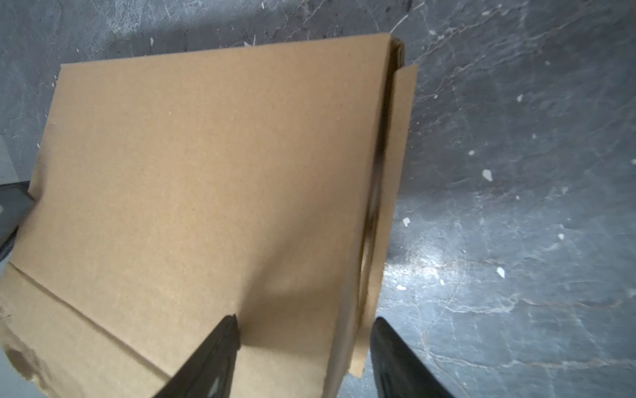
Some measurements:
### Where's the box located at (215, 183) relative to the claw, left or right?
Left

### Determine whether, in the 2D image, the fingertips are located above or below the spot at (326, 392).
Above

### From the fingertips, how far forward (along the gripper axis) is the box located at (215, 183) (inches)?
1.6 in

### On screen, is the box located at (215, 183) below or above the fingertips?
Above

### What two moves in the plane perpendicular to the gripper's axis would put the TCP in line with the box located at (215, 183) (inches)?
1.6 in to the left, 1.8 in up

